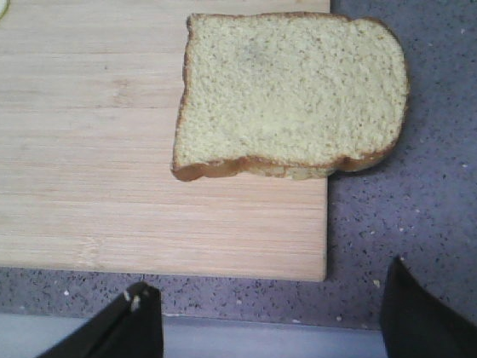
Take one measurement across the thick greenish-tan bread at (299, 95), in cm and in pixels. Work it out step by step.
Actual span ≈ 13.9 cm
Opposite edges: (181, 97), (407, 94)
Apparent span = √((407 − 181)² + (97 − 94)²) = 226 px
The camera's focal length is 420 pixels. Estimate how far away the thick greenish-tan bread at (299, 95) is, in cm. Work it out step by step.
Distance = focal length × actual span ÷ apparent span = 420 × 13.9 ÷ 226 = 25.8 cm
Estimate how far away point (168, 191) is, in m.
0.268
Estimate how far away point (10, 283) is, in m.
0.276
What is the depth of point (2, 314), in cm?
27.0
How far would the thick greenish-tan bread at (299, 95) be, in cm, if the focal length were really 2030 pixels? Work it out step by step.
Distance = focal length × actual span ÷ apparent span = 2030 × 13.9 ÷ 226 = 124.9 cm
